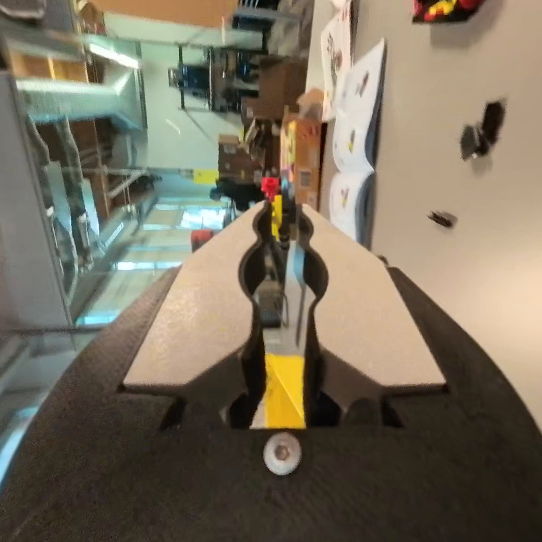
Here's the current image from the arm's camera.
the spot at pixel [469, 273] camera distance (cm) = 21.3
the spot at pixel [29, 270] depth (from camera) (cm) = 298.4
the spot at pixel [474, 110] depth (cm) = 19.7
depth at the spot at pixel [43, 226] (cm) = 282.0
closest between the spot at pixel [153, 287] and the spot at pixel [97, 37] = spot at pixel [153, 287]
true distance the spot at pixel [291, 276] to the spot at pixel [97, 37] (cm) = 484.3
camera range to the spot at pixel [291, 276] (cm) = 77.4
